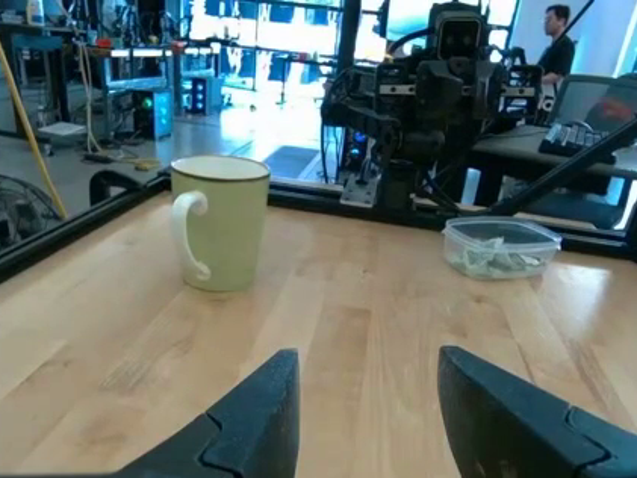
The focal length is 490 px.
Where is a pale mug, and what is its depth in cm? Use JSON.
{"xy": [220, 183], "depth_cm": 43.4}
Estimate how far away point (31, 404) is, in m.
0.321
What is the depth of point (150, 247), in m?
0.571
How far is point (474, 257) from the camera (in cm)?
60.6
